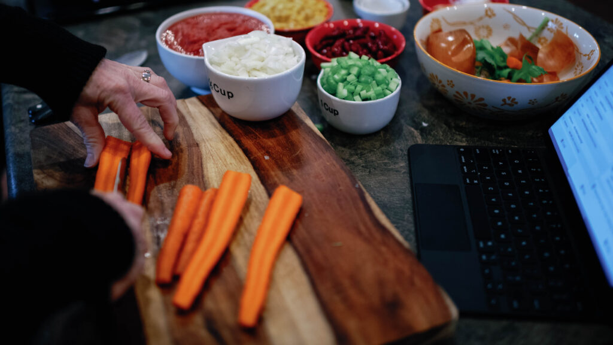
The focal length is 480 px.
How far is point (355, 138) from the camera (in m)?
0.631
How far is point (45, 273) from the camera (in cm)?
38.4
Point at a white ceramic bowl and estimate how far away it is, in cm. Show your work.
Pixel: (189, 63)
Endpoints: (169, 71), (243, 7)
Apparent size = sqrt((243 - 169)**2 + (71 - 7)**2) = 98 px
True size ~ 13.5 cm
Distance = focal length * true size / apparent size = 480 * 13.5 / 98 = 66.1 cm
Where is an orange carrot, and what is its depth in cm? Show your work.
Pixel: (266, 251)
Endpoints: (243, 326), (287, 188)
Apparent size = sqrt((287 - 243)**2 + (326 - 188)**2) = 145 px
True size ~ 13.9 cm
Distance = focal length * true size / apparent size = 480 * 13.9 / 145 = 46.0 cm
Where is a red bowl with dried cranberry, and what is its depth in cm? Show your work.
Pixel: (355, 41)
Endpoints: (305, 40), (406, 41)
Apparent size = sqrt((406 - 305)**2 + (41 - 40)**2) = 101 px
True size ~ 15.0 cm
Distance = focal length * true size / apparent size = 480 * 15.0 / 101 = 71.3 cm
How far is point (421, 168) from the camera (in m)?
0.570
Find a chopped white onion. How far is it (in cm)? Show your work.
Pixel: (255, 56)
Endpoints: (208, 59), (294, 52)
Apparent size = sqrt((294 - 208)**2 + (59 - 52)**2) = 86 px
True size ~ 10.5 cm
Distance = focal length * true size / apparent size = 480 * 10.5 / 86 = 58.6 cm
